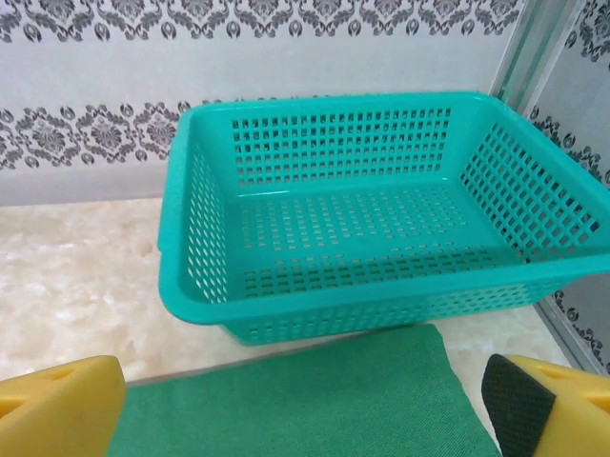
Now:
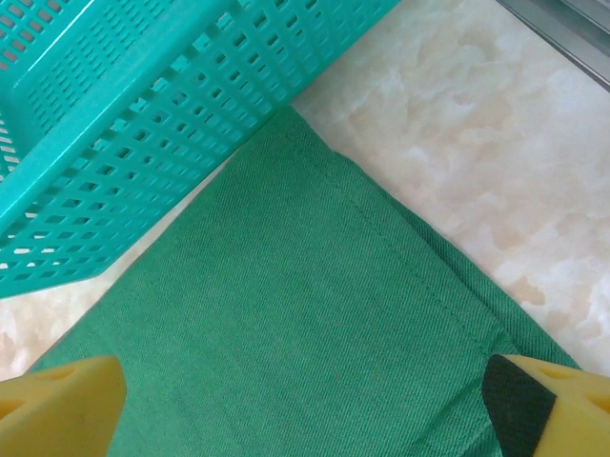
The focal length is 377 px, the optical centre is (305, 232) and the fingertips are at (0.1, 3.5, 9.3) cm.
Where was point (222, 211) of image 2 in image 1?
[364, 360]
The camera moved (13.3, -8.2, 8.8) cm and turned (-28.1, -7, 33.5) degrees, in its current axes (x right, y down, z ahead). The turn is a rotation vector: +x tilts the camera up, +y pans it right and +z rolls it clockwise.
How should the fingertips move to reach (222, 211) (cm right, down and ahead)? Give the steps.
In image 1: (364, 360)
Lens distortion: small
With the camera's turn undone = (364, 360) rotated by (28.1, 7, -33.5) degrees = (418, 113)
Parallax in x = 418 − 222 = 196 px
Pixels from centre = 418 − 305 = 113 px
Depth = (focal length × move right − pixels from centre × move ahead) ÷ parallax = (377 × 13.3 − 113 × 8.8) ÷ 196 = (5014.1 − 994.4) ÷ 196 = 4019.7 ÷ 196 = 20.5 cm
Right of the camera = (x − centre x) × depth ÷ focal length = (222 − 305) × 20.5 ÷ 377 = -4.5 cm
Down from the camera = (y − centre y) × depth ÷ focal length = (211 − 232) × 20.5 ÷ 377 = -1.1 cm
From the fingertips = (right, down, depth) − fingertips = (-4.5, -1.1, 20.5) − (0.1, 3.5, 9.3) = (-4.6, -4.6, 11.2) cm
Between the fingers? no
